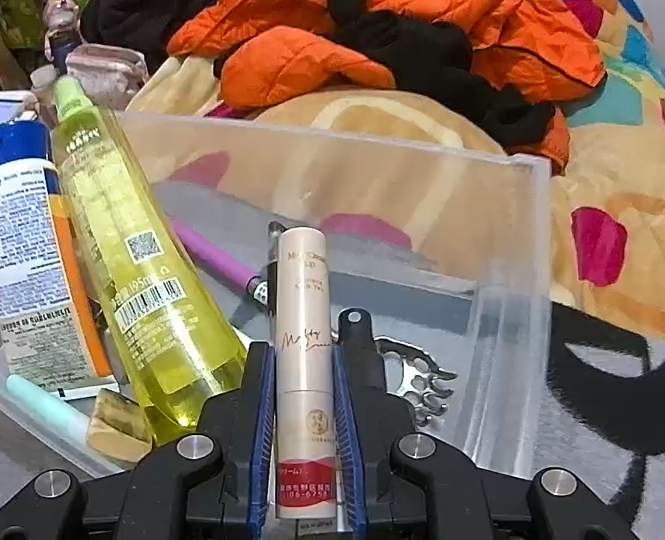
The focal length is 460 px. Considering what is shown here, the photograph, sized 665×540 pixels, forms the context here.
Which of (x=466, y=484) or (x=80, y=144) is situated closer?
(x=466, y=484)

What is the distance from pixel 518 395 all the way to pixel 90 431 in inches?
5.97

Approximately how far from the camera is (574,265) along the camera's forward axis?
16.87 inches

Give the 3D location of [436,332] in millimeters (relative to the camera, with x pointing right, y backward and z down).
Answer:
(48, -207, 29)

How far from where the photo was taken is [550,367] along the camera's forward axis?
0.597 feet

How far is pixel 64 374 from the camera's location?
0.604 feet

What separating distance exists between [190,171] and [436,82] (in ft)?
1.143

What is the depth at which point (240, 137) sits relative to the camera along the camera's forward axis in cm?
20.5

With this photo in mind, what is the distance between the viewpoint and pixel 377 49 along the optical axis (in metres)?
0.475

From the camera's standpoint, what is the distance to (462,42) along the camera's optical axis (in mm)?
477

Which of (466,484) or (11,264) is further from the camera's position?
(11,264)

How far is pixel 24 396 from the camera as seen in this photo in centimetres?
16.3

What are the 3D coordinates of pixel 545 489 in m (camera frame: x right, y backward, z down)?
(0.037, -0.067, 0.038)

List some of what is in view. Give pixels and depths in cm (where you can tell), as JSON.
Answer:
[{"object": "clear bin", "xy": [512, 270]}, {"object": "cream tube", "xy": [303, 375], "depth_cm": 11.2}]

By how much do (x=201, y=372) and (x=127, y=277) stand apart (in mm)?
48

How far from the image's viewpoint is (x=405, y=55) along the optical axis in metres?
0.465

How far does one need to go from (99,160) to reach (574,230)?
0.457 m
